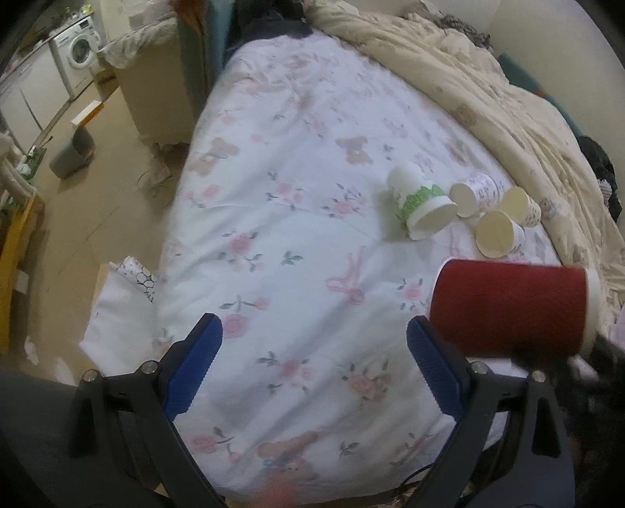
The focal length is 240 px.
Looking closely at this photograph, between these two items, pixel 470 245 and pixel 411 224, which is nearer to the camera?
pixel 411 224

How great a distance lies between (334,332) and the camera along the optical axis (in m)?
0.220

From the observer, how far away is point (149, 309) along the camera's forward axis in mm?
465

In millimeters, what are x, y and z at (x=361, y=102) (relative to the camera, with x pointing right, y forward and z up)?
(91, 392, 283)

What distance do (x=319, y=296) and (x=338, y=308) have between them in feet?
0.072

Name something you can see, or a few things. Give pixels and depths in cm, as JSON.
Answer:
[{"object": "red cup", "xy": [507, 309], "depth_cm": 11.5}, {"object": "floral bedsheet", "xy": [282, 203], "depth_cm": 27.0}]

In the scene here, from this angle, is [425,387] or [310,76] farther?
[310,76]

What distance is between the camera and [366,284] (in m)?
0.250

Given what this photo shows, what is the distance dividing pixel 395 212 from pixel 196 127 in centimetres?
33.4

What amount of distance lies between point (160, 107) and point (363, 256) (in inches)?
31.25

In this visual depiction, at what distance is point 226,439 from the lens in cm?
14.4

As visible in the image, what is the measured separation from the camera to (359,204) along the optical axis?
292 mm

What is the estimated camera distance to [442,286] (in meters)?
0.157

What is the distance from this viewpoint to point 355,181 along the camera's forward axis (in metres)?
0.307

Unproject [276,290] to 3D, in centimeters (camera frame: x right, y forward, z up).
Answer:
(-3.5, 22.0, -3.7)

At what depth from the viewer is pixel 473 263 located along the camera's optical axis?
0.155 metres

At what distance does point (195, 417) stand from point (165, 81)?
782 mm

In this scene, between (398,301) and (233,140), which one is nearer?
(398,301)
